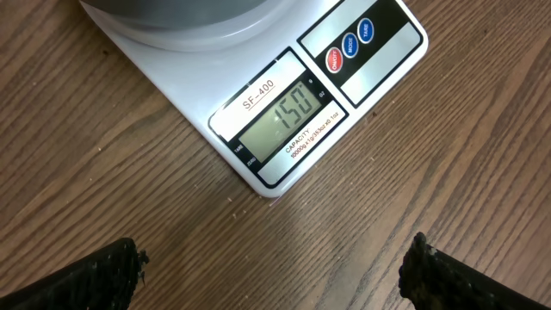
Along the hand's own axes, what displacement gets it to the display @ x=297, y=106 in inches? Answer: 0.5 inches to the right, 1.0 inches up, 3.7 inches forward
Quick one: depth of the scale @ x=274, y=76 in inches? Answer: 6.5 inches
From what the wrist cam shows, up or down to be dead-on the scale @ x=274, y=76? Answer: up
